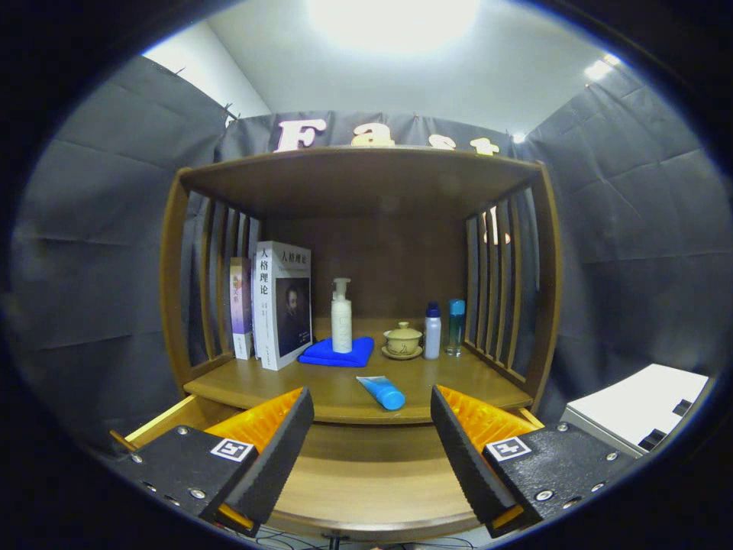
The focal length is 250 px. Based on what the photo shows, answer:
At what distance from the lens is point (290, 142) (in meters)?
1.391

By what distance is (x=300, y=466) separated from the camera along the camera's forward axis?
0.842ft

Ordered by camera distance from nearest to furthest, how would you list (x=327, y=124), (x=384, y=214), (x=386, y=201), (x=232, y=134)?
(x=386, y=201), (x=384, y=214), (x=232, y=134), (x=327, y=124)

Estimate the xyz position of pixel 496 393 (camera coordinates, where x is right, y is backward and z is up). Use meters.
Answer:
(0.199, -0.305, -0.206)

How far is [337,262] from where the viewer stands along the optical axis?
2.093 ft

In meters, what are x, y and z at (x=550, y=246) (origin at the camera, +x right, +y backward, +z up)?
(0.241, -0.264, 0.047)

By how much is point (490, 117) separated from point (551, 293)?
2.405 metres

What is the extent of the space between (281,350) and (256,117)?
1799 millimetres

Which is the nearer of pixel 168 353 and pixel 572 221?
pixel 168 353

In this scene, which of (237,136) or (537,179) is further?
(237,136)

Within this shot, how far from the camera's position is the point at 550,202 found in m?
0.255

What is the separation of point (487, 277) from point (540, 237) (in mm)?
196

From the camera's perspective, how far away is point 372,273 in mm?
634

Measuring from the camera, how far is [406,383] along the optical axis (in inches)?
14.78

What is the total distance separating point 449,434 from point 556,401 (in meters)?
1.281

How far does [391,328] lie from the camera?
0.627 m

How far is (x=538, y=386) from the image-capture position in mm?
251

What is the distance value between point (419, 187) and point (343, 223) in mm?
278

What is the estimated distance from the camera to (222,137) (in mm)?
1155

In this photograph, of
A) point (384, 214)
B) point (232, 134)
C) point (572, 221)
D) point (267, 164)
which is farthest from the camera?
point (232, 134)

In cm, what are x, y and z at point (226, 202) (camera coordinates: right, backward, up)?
(-28.3, -43.1, 17.2)

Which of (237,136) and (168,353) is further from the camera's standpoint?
(237,136)

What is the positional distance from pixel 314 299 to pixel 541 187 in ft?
1.873
